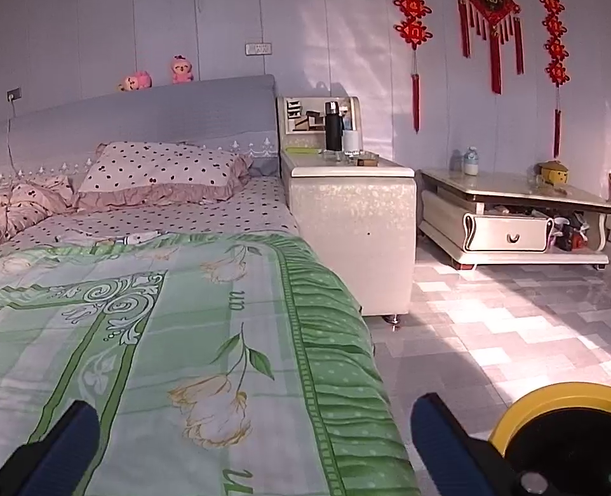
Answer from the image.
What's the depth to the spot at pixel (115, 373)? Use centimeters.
43cm.
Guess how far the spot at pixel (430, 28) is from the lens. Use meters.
2.21m.
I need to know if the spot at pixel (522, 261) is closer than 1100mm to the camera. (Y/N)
N.
